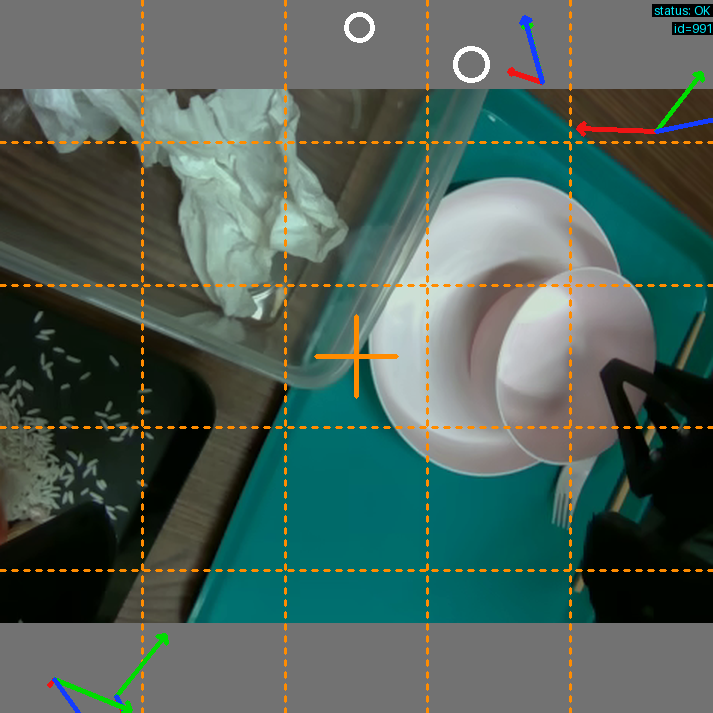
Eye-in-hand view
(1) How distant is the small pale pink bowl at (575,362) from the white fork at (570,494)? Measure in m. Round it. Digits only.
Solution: 0.10
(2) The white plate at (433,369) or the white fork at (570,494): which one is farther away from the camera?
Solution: white fork
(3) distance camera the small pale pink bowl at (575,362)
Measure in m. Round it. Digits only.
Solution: 0.35
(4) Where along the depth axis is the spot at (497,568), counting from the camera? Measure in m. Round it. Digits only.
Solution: 0.37
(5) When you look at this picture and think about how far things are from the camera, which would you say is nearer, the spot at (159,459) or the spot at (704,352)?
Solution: spot at (159,459)
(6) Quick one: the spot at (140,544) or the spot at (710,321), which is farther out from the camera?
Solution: spot at (710,321)
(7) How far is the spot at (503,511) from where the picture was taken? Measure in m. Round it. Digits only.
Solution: 0.36
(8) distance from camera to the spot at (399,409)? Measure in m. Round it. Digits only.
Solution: 0.31
